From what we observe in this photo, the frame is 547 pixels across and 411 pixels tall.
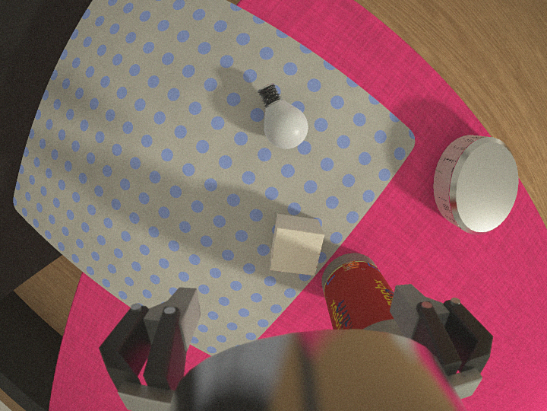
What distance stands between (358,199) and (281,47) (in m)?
0.136

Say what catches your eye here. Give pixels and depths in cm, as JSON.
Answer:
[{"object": "can", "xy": [475, 183], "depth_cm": 18.4}, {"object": "bulb", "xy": [282, 119], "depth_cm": 17.8}, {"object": "cube", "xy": [296, 244], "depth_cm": 19.7}]

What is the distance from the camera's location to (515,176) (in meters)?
0.181

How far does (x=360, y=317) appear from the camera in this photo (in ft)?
0.518

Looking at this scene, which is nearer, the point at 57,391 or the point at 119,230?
the point at 119,230

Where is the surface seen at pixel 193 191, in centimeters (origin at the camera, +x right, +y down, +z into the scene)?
(-6.6, -1.2, 22.3)

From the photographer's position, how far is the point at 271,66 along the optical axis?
0.643ft

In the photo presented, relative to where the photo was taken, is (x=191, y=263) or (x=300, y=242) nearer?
(x=300, y=242)

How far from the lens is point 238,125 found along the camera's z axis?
0.209 metres

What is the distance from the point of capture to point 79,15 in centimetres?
35.2

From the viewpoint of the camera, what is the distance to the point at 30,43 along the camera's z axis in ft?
0.953

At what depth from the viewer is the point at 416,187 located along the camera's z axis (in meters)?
0.221

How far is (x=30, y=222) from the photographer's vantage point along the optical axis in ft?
0.770

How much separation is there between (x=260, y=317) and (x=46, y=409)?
5.031 ft

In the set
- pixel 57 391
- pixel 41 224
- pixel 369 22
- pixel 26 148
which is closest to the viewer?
pixel 369 22

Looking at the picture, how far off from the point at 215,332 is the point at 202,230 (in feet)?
0.371

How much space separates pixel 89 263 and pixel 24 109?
410 millimetres

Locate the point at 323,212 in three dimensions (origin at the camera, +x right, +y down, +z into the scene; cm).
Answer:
(4.1, 0.6, 22.6)
